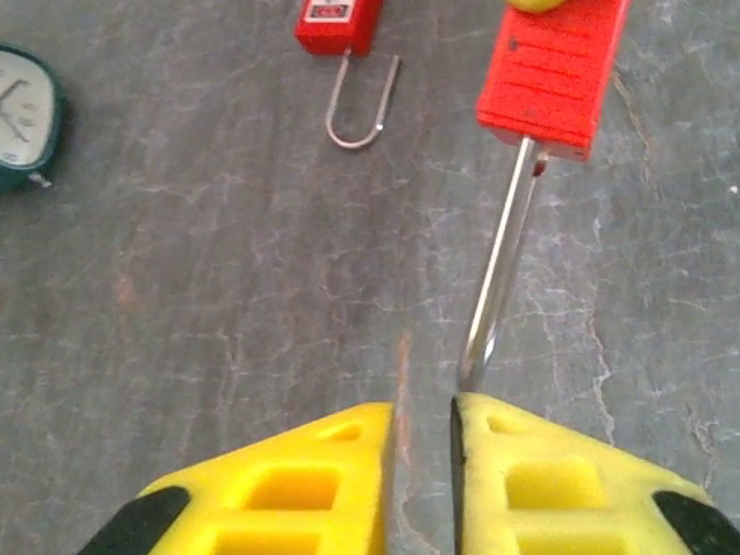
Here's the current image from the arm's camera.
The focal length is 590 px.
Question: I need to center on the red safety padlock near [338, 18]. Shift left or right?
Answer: left

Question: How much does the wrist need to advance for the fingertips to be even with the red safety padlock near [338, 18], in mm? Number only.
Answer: 262

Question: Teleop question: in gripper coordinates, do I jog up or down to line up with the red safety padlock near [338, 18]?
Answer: up

